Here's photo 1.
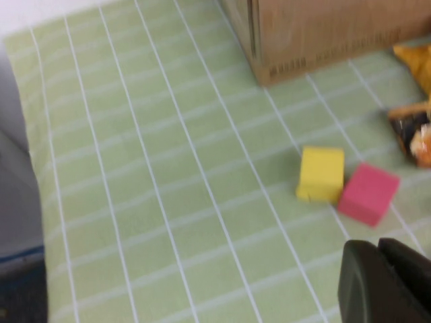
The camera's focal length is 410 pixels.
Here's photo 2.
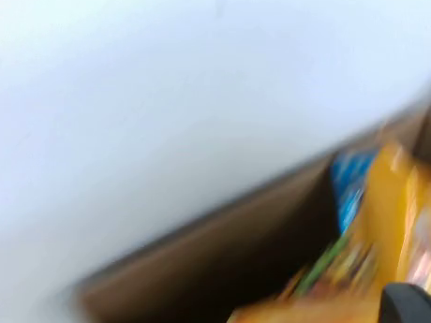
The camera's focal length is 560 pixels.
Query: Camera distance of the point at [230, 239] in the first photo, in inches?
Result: 15.1 inches
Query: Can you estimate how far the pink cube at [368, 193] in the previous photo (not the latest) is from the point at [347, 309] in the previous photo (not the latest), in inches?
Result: 10.3 inches
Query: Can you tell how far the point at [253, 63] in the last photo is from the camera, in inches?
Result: 13.2 inches
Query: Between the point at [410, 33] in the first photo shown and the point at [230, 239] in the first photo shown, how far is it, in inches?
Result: 12.3 inches
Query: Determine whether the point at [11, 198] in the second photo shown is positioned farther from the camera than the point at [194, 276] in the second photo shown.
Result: No
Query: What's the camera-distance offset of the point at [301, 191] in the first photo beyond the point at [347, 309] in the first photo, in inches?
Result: 10.9 inches
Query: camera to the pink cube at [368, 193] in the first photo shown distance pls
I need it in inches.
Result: 13.8 inches
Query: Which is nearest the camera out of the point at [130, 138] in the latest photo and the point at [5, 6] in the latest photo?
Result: The point at [5, 6] in the latest photo
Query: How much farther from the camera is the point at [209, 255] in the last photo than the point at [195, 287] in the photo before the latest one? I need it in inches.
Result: 2.4 inches
